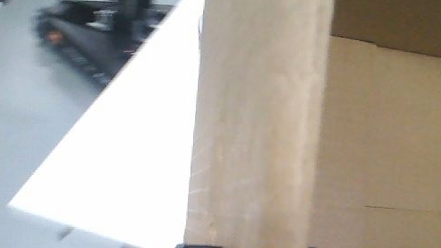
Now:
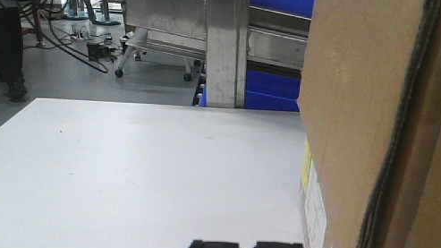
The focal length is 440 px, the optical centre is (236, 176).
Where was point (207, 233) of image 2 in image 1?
[109, 220]
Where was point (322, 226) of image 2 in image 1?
out of view
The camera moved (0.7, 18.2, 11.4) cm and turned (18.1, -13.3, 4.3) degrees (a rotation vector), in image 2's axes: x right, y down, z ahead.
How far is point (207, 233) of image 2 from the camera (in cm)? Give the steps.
Match in image 1: (109, 220)
Lens distortion: small
Corrected for the turn = (109, 220) rotated by (-18.1, 13.3, -4.3) degrees = (218, 372)
Disparity in y = 372 − 233 = 139 px
Pixels from centre = 372 − 176 = 196 px
Depth = (focal length × move down − pixels from centre × move ahead) / disparity = (440 × 18.2 − 196 × 11.4) / 139 = (8008 − 2234.4) / 139 = 5773.6 / 139 = 41.5 cm
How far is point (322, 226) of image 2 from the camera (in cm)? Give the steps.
Match in image 1: out of view, so can't triangulate
Depth by eye ≈ 28.0 cm
